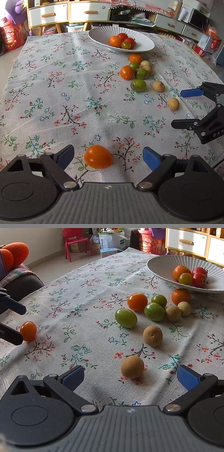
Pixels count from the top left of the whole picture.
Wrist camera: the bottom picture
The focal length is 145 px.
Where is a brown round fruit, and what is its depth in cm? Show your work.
Location: (132, 366)
Edge pixels: (120, 367), (144, 367)
Size in pixels = 144 - 120 = 24 px
Real size ≈ 2.4 cm
Depth = focal length · real size / size in pixels = 145 · 2.4 / 24 = 14.5 cm
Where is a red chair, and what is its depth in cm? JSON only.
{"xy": [76, 241], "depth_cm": 151.4}
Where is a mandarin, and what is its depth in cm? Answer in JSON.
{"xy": [181, 296], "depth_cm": 23.7}
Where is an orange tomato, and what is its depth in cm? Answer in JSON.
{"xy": [28, 331], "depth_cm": 19.1}
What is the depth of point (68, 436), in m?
0.04
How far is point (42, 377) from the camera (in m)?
0.16
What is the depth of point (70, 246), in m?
2.01
